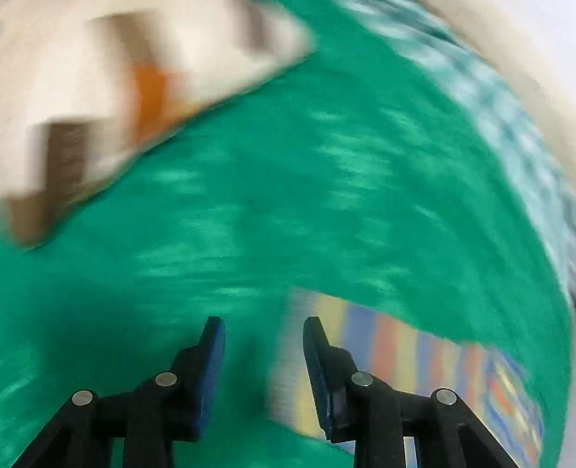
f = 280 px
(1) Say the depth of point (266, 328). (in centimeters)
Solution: 16.1 cm
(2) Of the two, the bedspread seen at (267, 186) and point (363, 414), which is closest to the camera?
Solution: Point (363, 414)
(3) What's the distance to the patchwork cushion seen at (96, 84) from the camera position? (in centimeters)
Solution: 11.8 cm
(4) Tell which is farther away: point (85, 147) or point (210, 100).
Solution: Point (210, 100)
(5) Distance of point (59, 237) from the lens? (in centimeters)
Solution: 12.3 cm
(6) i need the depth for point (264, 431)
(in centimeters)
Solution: 13.3 cm
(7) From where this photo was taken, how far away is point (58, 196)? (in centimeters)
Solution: 11.6 cm
